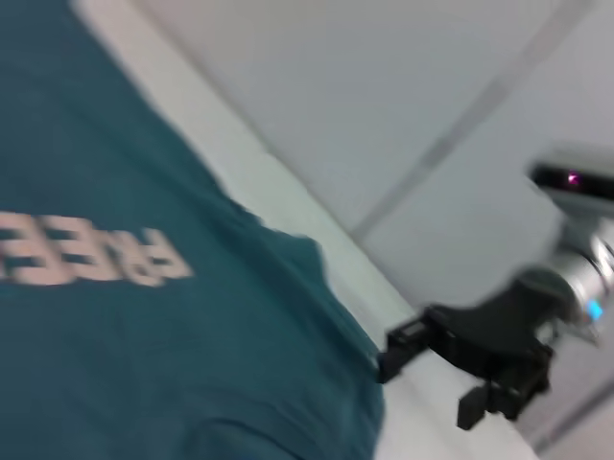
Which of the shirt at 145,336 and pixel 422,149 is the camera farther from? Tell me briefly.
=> Of the shirt at 145,336 and pixel 422,149, the more distant from the viewpoint is pixel 422,149.
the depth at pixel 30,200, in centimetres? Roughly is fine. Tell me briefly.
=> The camera sees pixel 30,200 at a depth of 37 cm.
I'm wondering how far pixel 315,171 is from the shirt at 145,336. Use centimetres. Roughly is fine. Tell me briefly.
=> The distance of the shirt at 145,336 from pixel 315,171 is about 59 cm.
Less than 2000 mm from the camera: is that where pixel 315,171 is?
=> Yep
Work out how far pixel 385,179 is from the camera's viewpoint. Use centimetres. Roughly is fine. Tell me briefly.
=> Along the camera's viewing axis, pixel 385,179 is 86 cm out.
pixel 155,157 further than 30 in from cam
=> Nope
